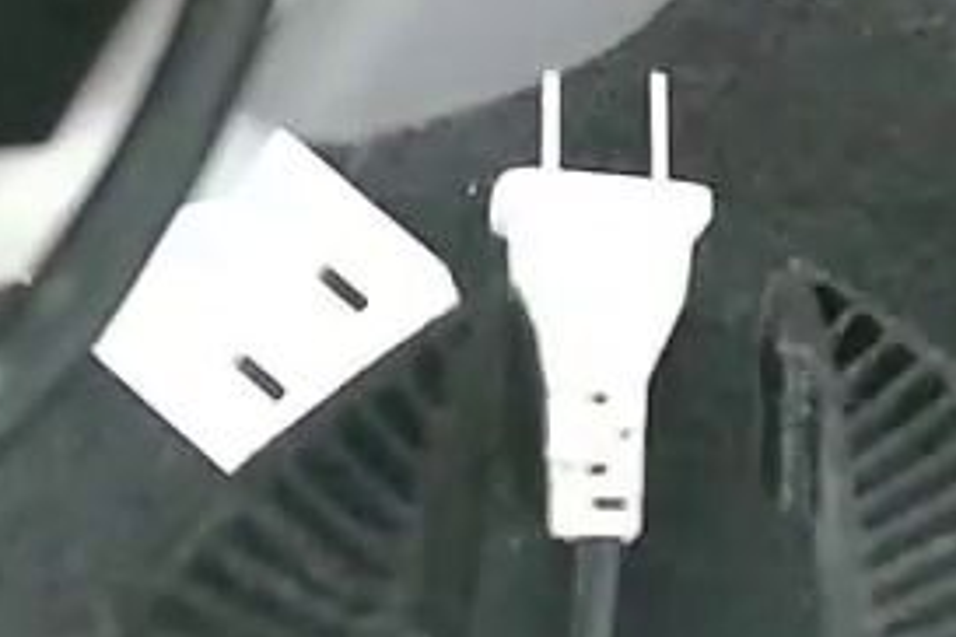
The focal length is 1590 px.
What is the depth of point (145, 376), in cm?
17.7
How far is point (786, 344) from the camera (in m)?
0.119
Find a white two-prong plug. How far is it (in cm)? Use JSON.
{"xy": [597, 306], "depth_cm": 12.7}
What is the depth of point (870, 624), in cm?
9.2
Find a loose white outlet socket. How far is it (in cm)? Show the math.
Pixel: (274, 341)
Edges: (162, 415), (373, 204)
Size in pixels = sqrt((373 - 162)^2 + (415 - 204)^2) = 298 px
Physical size: about 3.2 cm
Distance from the camera = focal length * physical size / size in pixels = 1590 * 3.2 / 298 = 17.1 cm
